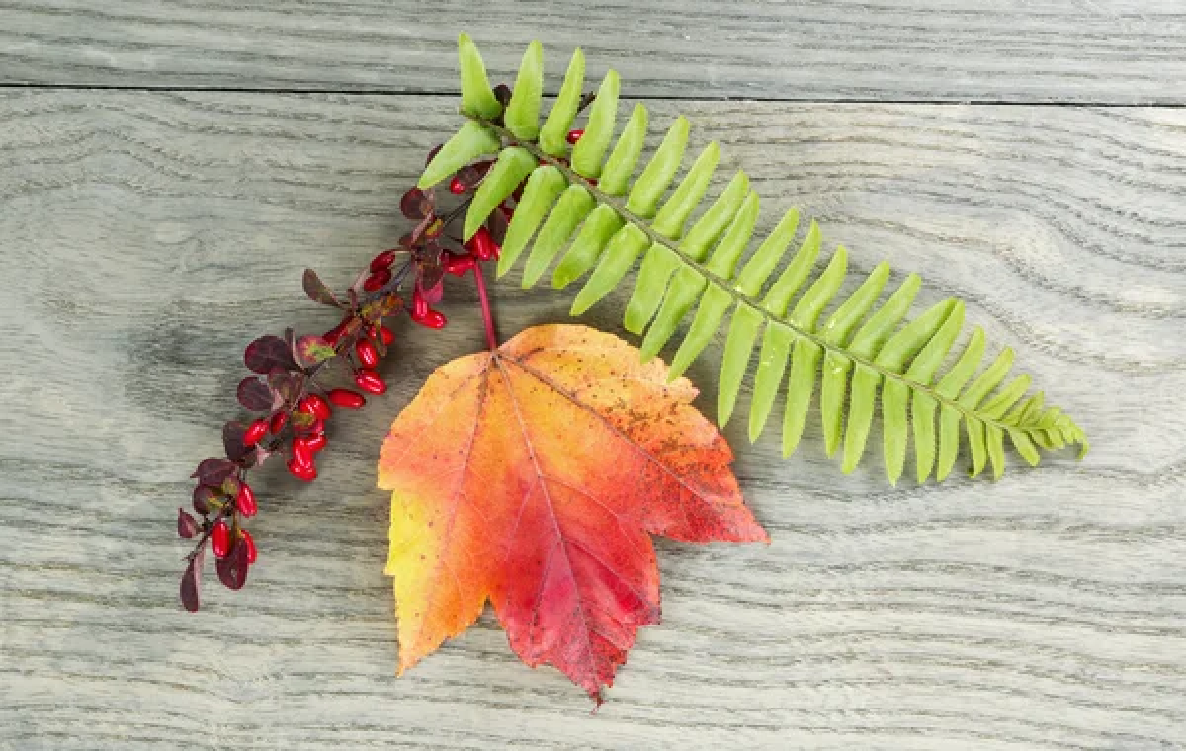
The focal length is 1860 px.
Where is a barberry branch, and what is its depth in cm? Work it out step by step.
Location: (325, 360)
Endpoints: (182, 601), (487, 166)
Size in pixels = sqrt((487 - 182)^2 + (601 - 166)^2) = 531 px
Actual size ≈ 13.7 cm
Depth = focal length * actual size / size in pixels = 1860 * 13.7 / 531 = 48.0 cm
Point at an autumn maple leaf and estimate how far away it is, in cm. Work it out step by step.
Location: (550, 497)
Endpoints: (396, 595), (692, 398)
Size in pixels = sqrt((692 - 396)^2 + (595 - 398)^2) = 356 px
Actual size ≈ 9.3 cm
Depth = focal length * actual size / size in pixels = 1860 * 9.3 / 356 = 48.6 cm
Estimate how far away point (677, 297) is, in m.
0.473
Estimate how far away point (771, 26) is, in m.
0.505
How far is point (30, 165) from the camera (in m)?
0.503
